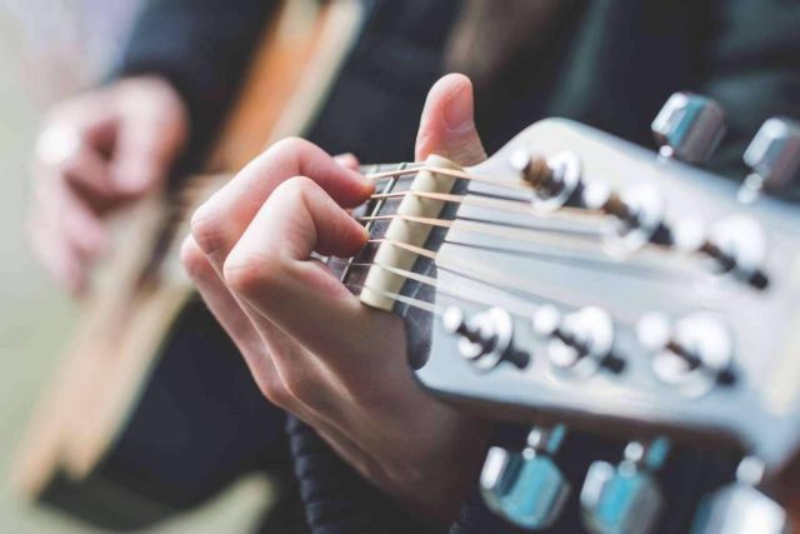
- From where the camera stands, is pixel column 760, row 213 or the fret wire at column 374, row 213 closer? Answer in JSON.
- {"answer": "pixel column 760, row 213"}
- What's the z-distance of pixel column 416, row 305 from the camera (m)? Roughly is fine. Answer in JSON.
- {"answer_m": 0.46}
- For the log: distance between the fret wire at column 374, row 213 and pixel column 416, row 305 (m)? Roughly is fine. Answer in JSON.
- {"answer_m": 0.04}
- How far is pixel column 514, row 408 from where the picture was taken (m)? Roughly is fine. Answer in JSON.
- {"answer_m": 0.43}
